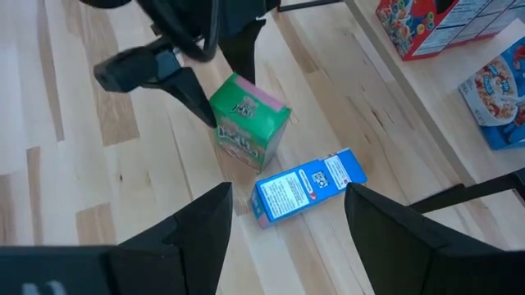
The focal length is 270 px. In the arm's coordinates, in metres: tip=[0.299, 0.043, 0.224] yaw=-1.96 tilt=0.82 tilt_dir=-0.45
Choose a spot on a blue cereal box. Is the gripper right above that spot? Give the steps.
Blue cereal box: pixel (493, 89)
Spot straight below the gripper: (260, 250)
Gap right in the picture ~ 0.195 m
Gap up in the picture ~ 0.118 m
Picture right, in the arm's axes = (cos(yaw), sin(yaw)) = (cos(-1.96), sin(-1.96)) = (-0.379, -0.925)
Picture up, in the arm's axes = (-sin(yaw), cos(yaw)) = (0.925, -0.379)
Move = gap right * picture right + gap up * picture up = 0.195 * (-0.379, -0.925) + 0.118 * (0.925, -0.379) = (0.035, -0.225) m
Target = tip + move = (0.299, 0.043) + (0.035, -0.225) = (0.334, -0.182) m
Length of the move = sqrt(0.035**2 + (-0.225)**2) = 0.228 m
Lined up (within 0.02 m)? 0.228 >= 0.02, so no
